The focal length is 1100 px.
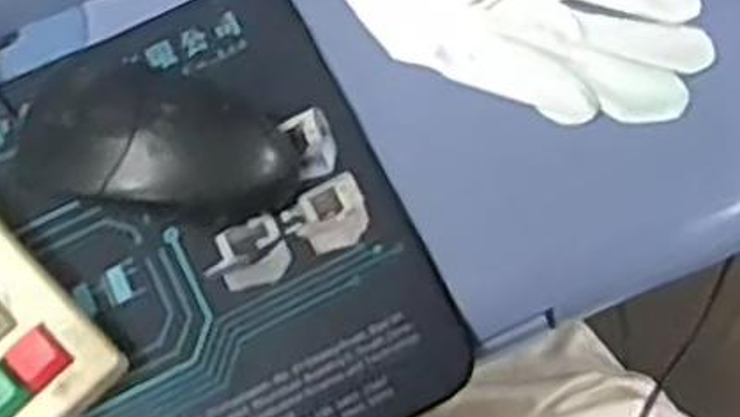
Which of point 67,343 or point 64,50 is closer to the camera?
point 67,343

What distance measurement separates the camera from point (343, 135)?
467 millimetres

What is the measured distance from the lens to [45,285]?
1.391 ft

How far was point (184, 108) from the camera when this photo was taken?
0.437 metres

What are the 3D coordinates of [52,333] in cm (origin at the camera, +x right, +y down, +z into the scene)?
(-11.9, 4.6, 41.7)

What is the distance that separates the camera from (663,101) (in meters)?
0.464

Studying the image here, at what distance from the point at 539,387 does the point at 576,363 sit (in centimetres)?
3.8

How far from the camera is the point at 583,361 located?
65.3 cm

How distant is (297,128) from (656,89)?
0.152 m

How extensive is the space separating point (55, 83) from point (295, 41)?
104 mm

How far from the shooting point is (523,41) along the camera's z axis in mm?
471

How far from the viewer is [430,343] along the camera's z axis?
1.457ft

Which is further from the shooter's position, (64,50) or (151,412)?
(64,50)

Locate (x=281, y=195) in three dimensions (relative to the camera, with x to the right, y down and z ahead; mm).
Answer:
(-36, -6, 454)

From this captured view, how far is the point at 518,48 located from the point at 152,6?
16.1 cm

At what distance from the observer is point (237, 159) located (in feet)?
1.460

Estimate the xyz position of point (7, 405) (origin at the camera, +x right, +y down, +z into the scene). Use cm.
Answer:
(-13.2, 7.2, 41.0)

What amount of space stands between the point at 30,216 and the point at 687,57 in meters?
0.284

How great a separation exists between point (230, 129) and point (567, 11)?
0.513ft

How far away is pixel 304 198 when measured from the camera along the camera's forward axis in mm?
457
